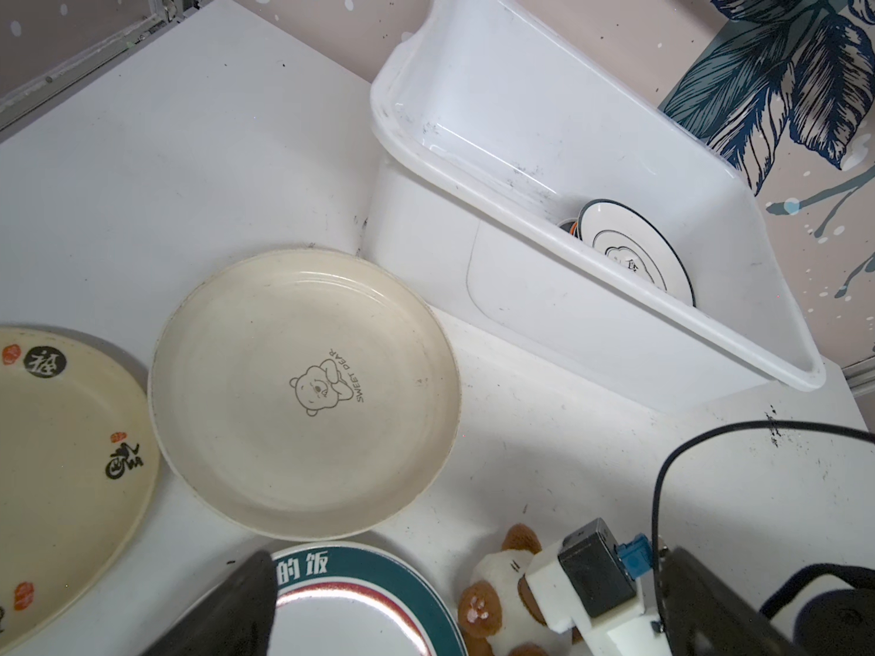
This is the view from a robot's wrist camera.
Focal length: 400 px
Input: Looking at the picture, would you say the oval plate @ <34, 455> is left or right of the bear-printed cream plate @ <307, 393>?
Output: Left.
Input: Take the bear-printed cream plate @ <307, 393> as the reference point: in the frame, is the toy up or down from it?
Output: Down.
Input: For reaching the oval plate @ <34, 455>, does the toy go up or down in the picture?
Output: Up.
